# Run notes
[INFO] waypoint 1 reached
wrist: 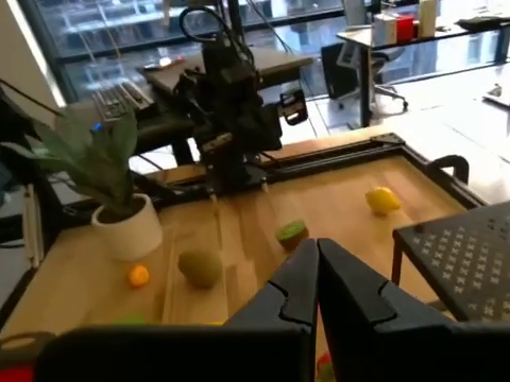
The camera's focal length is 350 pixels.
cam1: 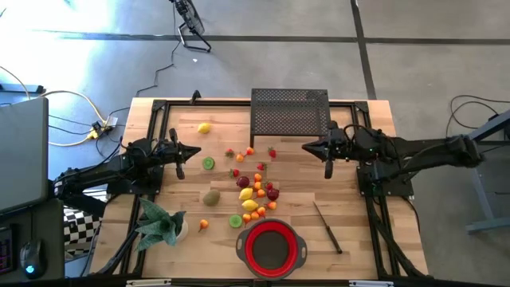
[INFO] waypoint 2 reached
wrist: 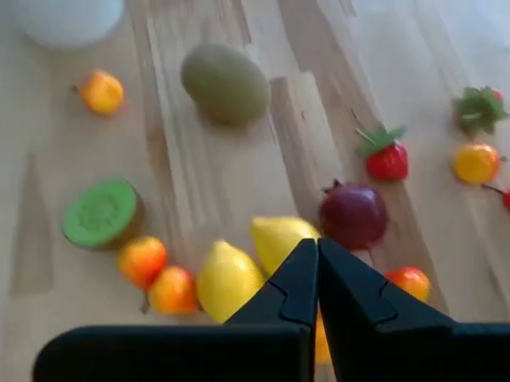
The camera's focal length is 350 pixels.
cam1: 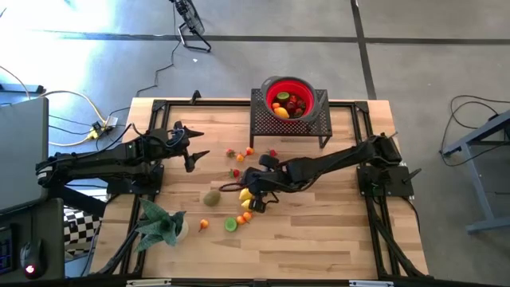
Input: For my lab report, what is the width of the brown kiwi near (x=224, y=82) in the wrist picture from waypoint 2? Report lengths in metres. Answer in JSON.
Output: {"answer_m": 0.068}
